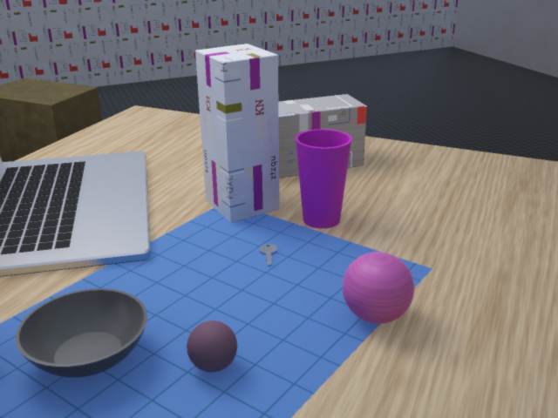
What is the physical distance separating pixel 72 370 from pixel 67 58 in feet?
11.132

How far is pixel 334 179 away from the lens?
721 millimetres

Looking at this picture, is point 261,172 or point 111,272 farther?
point 261,172

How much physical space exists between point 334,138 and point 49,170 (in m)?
0.426

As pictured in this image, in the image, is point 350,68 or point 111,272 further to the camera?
point 350,68

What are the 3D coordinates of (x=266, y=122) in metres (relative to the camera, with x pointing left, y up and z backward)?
(0.015, 0.104, -0.739)

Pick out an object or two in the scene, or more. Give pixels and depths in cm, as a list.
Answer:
- laptop (73, 212): 77.0 cm
- box (239, 129): 72.3 cm

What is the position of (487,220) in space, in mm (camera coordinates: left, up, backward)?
(-261, -15, -769)

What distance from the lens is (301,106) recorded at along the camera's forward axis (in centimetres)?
88.9

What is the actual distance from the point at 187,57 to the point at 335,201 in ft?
10.808

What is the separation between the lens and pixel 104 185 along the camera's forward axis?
33.37 inches

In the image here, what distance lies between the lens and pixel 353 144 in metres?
0.911

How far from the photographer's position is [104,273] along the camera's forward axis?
0.668 m

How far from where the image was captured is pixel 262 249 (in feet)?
2.308

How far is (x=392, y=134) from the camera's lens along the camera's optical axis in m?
2.879

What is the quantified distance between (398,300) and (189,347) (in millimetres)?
188

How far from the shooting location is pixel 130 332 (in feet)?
1.821

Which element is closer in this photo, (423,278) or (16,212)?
(423,278)
